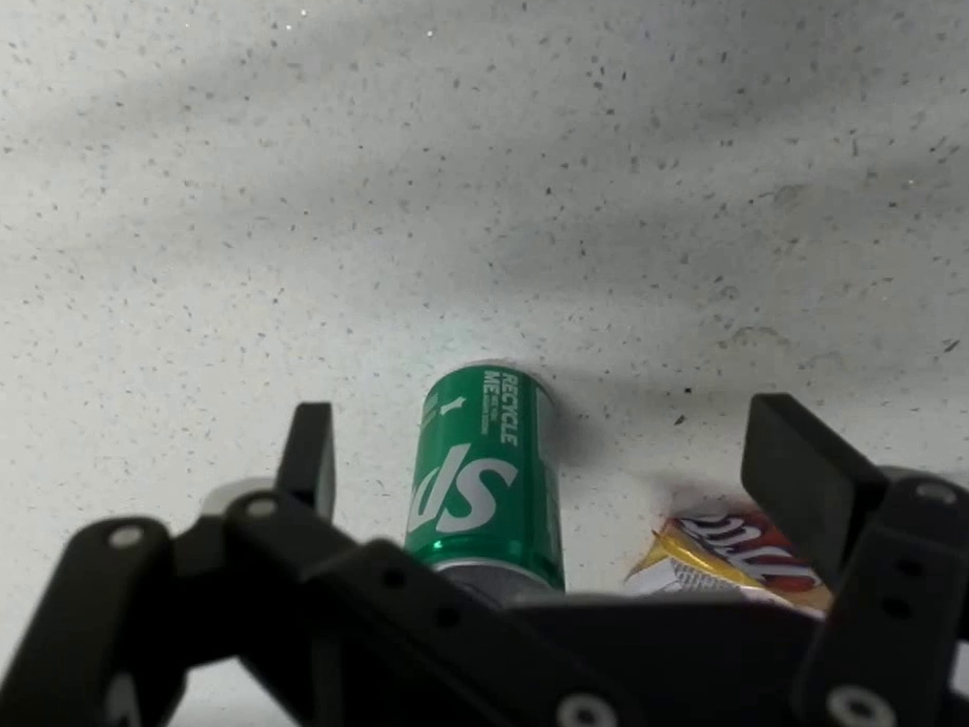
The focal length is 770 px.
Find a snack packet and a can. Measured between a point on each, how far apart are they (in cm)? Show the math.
Snack packet: pixel (717, 552), depth ≈ 33.4 cm
Can: pixel (483, 518), depth ≈ 25.8 cm
Gap in the image plane ≈ 11.5 cm
Depth gap = 33.4 - 25.8 = 7.6 cm
Straight-line distance = √(gap in the image plane² + depth gap²) = √(11.5² + 7.6²) = 13.8 cm
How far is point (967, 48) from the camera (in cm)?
23.2
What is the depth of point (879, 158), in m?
0.255
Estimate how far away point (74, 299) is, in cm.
33.4
